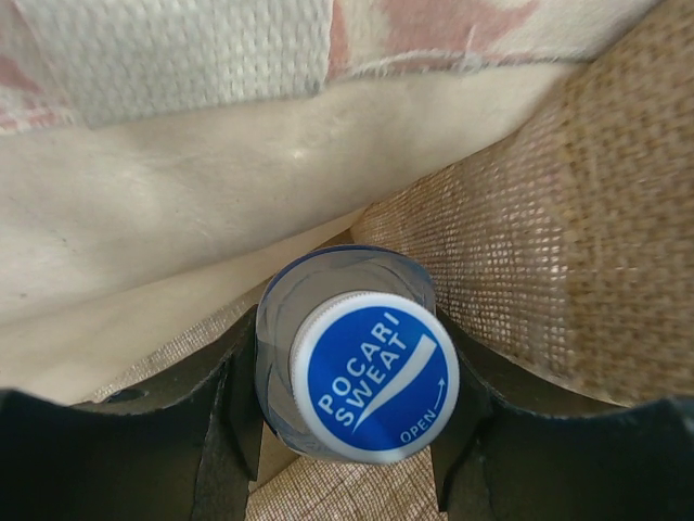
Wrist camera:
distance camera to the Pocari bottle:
6.9 cm
